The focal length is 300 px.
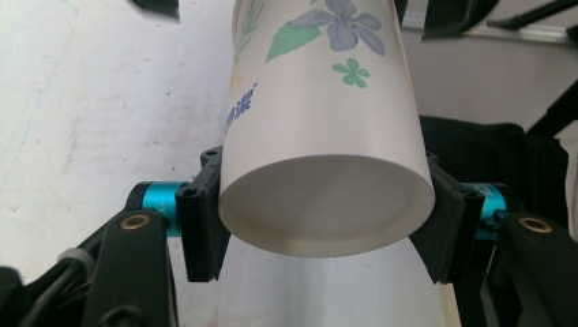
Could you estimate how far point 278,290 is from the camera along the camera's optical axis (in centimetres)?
18.4

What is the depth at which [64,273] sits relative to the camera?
0.06m

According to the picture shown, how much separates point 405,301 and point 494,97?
109.7 centimetres

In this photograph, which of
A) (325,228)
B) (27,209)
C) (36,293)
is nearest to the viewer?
(36,293)

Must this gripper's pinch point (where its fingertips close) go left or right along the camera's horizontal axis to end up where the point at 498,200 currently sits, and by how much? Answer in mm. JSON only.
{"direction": "right", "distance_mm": 44}

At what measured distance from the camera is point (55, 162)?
21.6 cm

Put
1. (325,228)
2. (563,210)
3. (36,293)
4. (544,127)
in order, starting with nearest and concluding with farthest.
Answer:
(36,293) < (325,228) < (563,210) < (544,127)

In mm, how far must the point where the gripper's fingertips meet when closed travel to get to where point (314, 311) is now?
106

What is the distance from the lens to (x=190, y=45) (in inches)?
10.58

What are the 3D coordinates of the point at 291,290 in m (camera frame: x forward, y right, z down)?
(0.184, 0.001, 0.080)

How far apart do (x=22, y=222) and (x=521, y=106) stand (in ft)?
4.21

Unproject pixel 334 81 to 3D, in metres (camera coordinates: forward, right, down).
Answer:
(0.061, 0.009, -0.017)

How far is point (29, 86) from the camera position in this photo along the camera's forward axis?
24.4 centimetres

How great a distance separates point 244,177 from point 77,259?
0.138ft

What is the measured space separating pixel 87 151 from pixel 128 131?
0.03 m

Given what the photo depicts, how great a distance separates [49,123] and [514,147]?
1.627 feet

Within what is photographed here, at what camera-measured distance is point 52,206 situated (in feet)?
0.66

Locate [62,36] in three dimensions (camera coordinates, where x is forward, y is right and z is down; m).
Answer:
(0.269, -0.208, -0.117)

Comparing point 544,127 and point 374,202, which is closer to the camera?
point 374,202

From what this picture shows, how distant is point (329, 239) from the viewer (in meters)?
0.08

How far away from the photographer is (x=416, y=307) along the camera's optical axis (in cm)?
18.2

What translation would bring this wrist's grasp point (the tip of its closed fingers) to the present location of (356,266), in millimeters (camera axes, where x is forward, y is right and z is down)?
(78, 34, 59)

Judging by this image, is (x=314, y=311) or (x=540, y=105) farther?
(x=540, y=105)

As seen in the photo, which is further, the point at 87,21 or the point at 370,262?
the point at 87,21

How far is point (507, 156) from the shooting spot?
1.206 feet

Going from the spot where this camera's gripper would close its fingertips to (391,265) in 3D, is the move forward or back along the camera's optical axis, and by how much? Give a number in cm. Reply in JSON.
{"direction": "forward", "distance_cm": 7.9}

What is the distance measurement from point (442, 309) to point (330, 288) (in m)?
0.07
